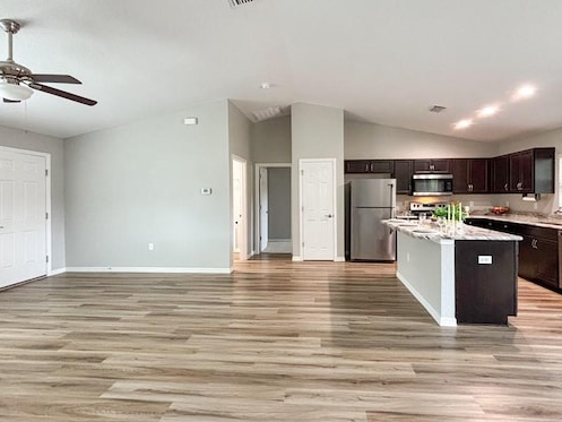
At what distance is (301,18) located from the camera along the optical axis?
324cm

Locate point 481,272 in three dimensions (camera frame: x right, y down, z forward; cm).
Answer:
(200, 60, 341)

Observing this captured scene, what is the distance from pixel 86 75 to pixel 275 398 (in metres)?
3.93

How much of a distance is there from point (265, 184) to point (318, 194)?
2084 mm

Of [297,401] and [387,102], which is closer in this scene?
[297,401]

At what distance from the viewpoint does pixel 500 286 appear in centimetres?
341

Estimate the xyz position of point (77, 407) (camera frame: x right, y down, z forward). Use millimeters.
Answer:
(-1263, 1221, 2263)

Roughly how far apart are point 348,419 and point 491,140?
7.06 metres

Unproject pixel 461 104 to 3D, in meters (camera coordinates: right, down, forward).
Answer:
(2.71, -1.59, 5.03)

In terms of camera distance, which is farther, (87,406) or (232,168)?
(232,168)

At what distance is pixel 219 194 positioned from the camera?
594cm

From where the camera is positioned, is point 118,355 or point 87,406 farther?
point 118,355

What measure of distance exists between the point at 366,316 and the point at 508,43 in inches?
118

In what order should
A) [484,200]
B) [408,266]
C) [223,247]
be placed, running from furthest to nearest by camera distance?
[484,200]
[223,247]
[408,266]

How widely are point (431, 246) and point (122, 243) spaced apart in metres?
5.12

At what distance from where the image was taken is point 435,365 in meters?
2.65

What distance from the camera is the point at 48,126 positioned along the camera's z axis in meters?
5.49

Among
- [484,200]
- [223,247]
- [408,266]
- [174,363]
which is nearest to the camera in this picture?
[174,363]

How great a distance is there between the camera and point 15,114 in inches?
189

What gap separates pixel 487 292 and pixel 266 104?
481 cm

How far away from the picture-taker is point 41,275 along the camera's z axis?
6.00 metres

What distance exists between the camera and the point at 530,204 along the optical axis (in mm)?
6145

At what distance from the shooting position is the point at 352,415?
209cm
